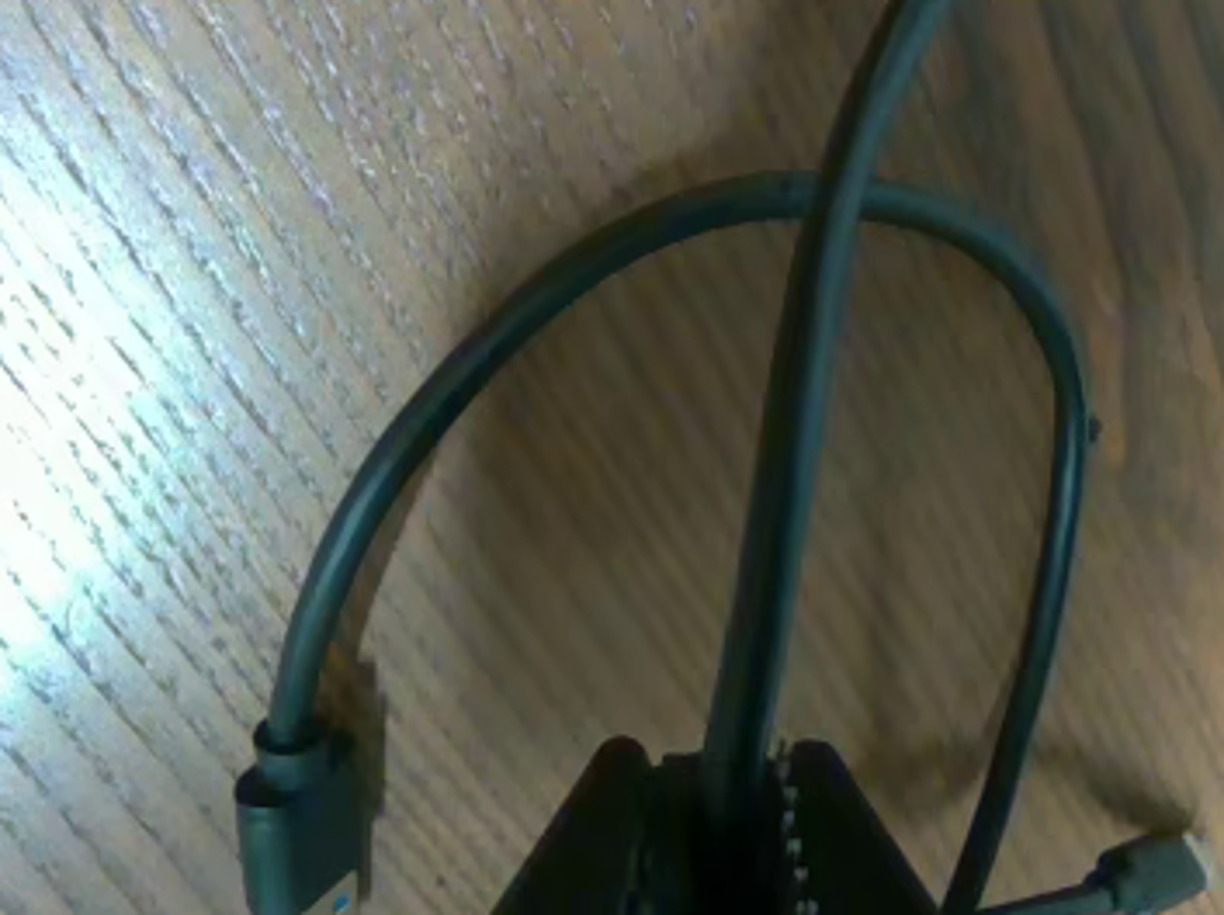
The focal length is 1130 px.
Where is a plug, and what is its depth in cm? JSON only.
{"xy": [299, 819], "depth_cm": 13.5}
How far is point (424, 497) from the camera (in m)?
0.137
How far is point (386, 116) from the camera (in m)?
0.126
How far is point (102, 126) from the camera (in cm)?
11.8
